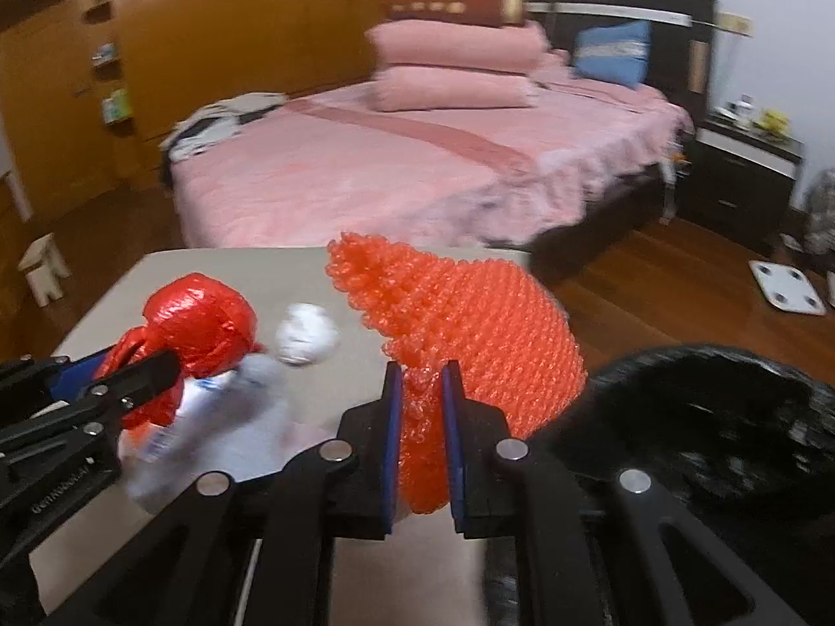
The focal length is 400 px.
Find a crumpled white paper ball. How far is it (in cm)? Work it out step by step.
Pixel: (303, 335)
Edge pixels: (279, 323), (331, 350)
Size in pixels = sqrt((331 - 279)^2 + (350 - 323)^2) = 59 px
True size: about 5.4 cm
Depth = focal length * true size / size in pixels = 400 * 5.4 / 59 = 36.6 cm
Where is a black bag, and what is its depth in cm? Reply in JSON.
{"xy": [716, 446], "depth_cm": 29.4}
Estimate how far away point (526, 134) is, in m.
1.10
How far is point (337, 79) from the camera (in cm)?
324.3
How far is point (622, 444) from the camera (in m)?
0.30
